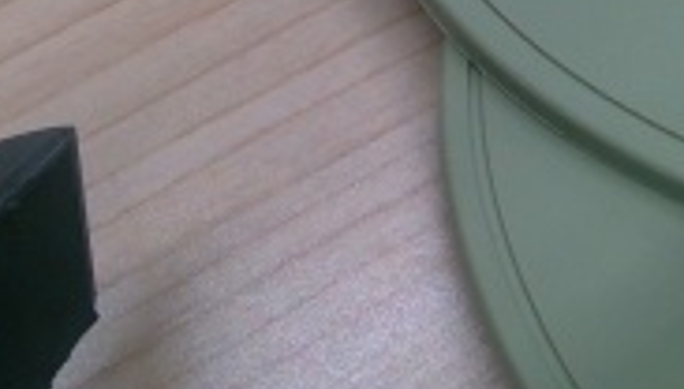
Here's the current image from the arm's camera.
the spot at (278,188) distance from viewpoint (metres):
0.119
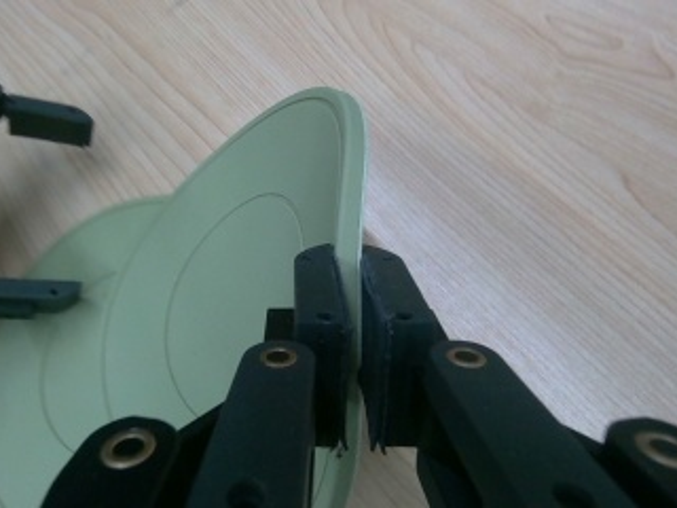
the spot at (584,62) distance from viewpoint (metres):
0.212
